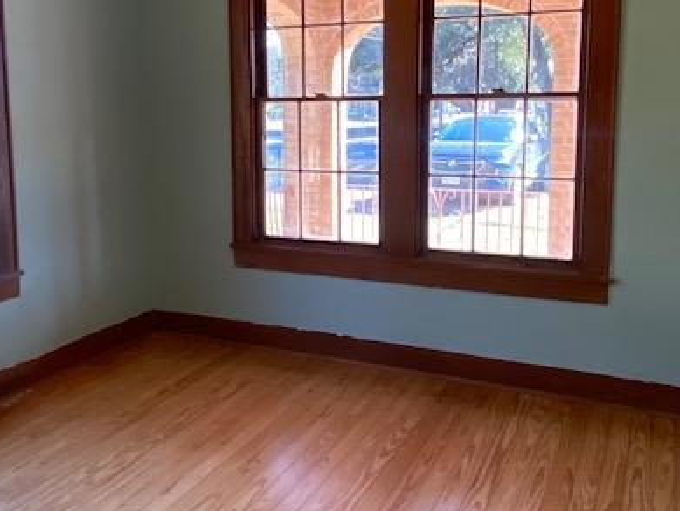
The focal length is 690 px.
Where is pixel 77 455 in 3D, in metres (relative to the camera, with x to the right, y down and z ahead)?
(-1.06, 0.80, 2.85)

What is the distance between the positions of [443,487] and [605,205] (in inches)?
57.0

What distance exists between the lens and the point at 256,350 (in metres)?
4.03

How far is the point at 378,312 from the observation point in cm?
376

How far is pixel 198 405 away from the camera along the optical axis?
332cm

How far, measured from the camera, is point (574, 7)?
3.11m

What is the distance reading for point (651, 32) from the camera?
116 inches

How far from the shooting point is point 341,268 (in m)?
3.79

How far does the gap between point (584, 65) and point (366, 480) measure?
201cm

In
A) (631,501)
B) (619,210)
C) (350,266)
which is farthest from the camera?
(350,266)

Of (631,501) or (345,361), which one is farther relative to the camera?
(345,361)

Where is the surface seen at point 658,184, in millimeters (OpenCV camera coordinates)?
(1395, -315, 3075)

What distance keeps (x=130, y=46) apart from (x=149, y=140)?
57 centimetres

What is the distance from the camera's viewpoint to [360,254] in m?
3.74

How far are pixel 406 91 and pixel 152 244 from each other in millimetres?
1858

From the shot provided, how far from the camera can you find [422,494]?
261cm

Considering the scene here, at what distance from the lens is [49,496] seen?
2.57 metres

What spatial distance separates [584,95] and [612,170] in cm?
36

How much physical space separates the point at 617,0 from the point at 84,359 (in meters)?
3.23

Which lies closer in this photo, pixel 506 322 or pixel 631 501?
pixel 631 501

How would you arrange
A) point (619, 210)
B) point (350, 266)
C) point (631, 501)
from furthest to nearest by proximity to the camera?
point (350, 266) → point (619, 210) → point (631, 501)

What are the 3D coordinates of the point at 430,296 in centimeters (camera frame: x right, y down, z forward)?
(47, 21, 362)

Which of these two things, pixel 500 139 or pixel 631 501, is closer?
pixel 631 501
